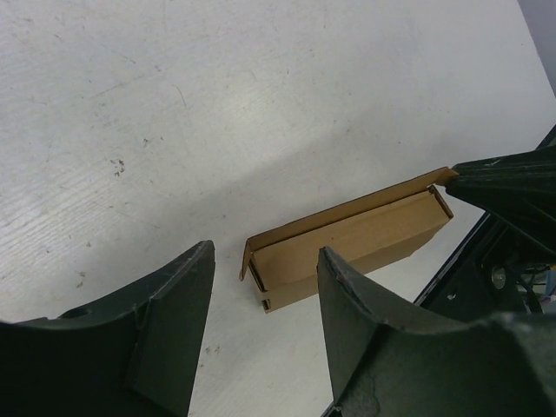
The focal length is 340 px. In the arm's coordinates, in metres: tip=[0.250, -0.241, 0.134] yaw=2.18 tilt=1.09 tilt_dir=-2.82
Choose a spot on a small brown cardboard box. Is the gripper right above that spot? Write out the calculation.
Small brown cardboard box: at (377, 229)
Going straight down, the gripper lands at: (194, 253)
Offset right in the picture ≈ 0.091 m
Offset up in the picture ≈ 0.016 m
Picture right, in the arm's axes = (cos(yaw), sin(yaw)) = (cos(2.18), sin(2.18)) = (-0.572, 0.820)
Picture up, in the arm's axes = (-sin(yaw), cos(yaw)) = (-0.820, -0.572)
Move = offset right × picture right + offset up × picture up = 0.091 × (-0.572, 0.820) + 0.016 × (-0.820, -0.572) = (-0.065, 0.065) m
New position = tip + move = (0.250, -0.241) + (-0.065, 0.065) = (0.185, -0.176) m
Distance to move = √((-0.065)² + 0.065²) = 0.092 m
Lined up (within 0.02 m)? 0.092 ≥ 0.02, so no
